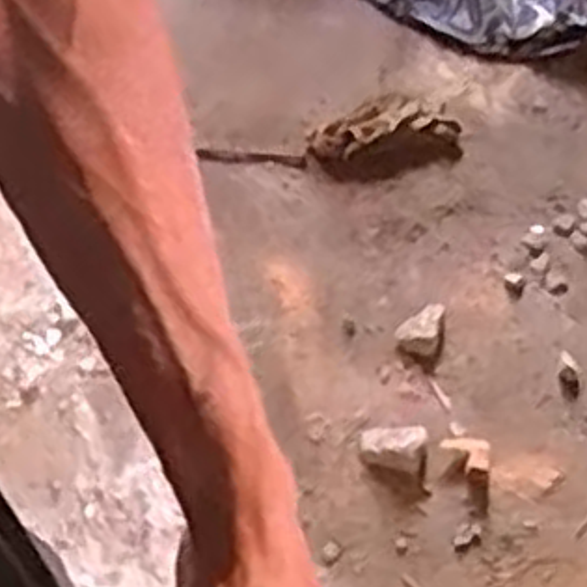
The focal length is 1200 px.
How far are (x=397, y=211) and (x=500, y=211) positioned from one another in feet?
0.502

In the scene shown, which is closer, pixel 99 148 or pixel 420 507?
pixel 99 148

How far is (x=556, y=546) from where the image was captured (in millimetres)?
1447

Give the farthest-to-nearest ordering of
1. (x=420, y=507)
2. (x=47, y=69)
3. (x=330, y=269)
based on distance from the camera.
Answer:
(x=330, y=269), (x=420, y=507), (x=47, y=69)

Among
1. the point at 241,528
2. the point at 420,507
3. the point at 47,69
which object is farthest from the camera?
the point at 420,507

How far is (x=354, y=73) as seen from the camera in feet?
6.815

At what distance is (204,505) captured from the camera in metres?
0.431

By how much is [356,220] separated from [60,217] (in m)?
1.404

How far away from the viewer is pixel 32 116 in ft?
1.281

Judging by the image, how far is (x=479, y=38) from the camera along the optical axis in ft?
6.681

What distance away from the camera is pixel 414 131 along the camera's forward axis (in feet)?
6.088

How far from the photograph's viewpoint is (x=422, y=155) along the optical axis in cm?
184.9

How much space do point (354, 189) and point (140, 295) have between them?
1454 millimetres

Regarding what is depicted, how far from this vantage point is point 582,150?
189.7 centimetres

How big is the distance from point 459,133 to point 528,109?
0.158m

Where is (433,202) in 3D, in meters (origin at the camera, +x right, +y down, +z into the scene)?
(0.211, -0.138, 1.803)

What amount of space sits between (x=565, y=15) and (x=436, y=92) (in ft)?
0.990

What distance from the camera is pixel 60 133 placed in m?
0.388

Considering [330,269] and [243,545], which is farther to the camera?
[330,269]

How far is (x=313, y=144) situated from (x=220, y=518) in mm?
1458

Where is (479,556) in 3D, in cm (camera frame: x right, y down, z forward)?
(21.9, 30.8, 142.8)

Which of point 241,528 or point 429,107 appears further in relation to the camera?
point 429,107

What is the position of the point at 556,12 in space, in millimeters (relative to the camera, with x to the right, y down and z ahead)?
(465, -498, 2097)
